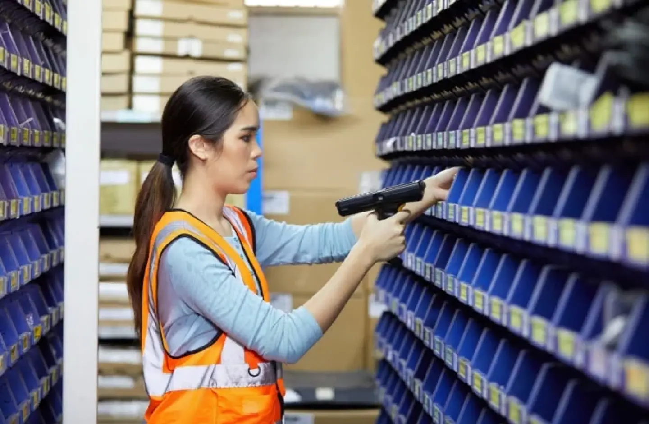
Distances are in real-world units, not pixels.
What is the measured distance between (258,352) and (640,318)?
1.21 metres

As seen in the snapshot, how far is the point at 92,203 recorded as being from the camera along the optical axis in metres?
3.22

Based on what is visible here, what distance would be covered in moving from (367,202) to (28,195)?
1.34 m

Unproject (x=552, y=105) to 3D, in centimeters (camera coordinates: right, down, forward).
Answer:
(48, -22, 200)

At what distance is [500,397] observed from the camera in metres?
2.30

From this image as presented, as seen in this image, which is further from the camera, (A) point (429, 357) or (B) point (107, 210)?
(B) point (107, 210)

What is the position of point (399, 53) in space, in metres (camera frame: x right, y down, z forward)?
(0.31, -0.66, 3.97)

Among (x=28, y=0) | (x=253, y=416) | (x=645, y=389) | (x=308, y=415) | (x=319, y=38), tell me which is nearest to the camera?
(x=645, y=389)

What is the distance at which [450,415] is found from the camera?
2869 millimetres

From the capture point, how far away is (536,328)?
204cm

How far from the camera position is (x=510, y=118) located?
2.32 metres

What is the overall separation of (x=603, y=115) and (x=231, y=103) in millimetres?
1266

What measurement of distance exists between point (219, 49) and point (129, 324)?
5.10 ft

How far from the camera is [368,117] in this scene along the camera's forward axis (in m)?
5.63

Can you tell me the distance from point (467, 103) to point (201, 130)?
33.0 inches

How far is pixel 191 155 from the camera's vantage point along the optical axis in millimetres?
2766

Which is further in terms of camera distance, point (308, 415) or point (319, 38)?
point (319, 38)

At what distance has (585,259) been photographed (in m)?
1.99

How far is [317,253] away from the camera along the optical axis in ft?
10.2

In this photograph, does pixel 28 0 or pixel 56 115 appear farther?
pixel 56 115

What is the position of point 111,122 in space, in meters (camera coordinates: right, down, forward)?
(-1.16, -0.49, 5.18)

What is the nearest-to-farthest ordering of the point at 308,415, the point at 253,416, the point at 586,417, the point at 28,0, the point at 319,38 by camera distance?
1. the point at 586,417
2. the point at 253,416
3. the point at 28,0
4. the point at 308,415
5. the point at 319,38

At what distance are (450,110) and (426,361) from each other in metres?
0.89
